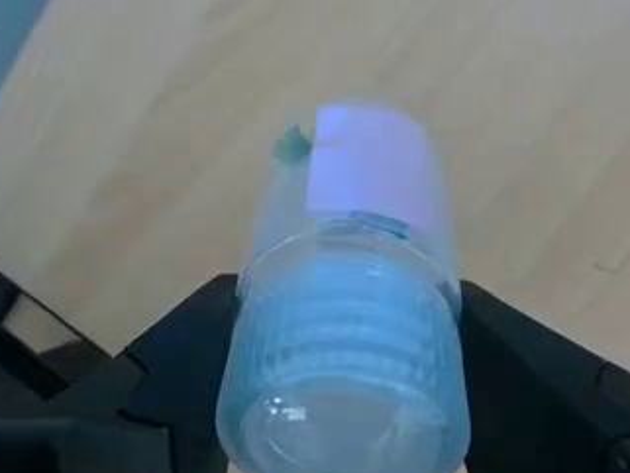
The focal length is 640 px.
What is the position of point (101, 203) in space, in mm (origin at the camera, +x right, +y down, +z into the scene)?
(-71, -11, 207)

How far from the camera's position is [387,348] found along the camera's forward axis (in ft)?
0.252

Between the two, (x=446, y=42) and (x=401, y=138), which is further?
(x=446, y=42)

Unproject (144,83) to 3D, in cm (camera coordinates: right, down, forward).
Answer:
(-5.5, -4.9, 19.8)

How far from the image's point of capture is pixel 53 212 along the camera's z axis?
0.210 meters

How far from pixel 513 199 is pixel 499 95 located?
1.22 inches

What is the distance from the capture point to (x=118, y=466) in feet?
0.148

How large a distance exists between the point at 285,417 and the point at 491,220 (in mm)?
131

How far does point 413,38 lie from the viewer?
18.6 centimetres

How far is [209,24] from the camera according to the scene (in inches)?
7.57

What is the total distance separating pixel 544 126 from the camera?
7.34 inches

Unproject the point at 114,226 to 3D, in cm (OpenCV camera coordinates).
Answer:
(-6.6, -0.3, 20.8)

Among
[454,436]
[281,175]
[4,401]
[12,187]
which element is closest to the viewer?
[454,436]

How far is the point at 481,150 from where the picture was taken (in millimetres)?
190

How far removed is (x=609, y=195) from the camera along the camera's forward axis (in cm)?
18.8

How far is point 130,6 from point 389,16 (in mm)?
81

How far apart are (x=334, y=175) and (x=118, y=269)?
13.2cm

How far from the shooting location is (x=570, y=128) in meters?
0.186

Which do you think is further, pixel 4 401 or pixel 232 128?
pixel 4 401

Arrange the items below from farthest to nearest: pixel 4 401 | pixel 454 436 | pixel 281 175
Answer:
pixel 4 401 → pixel 281 175 → pixel 454 436

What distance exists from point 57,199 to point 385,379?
16.7 cm

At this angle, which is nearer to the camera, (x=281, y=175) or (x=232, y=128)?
(x=281, y=175)
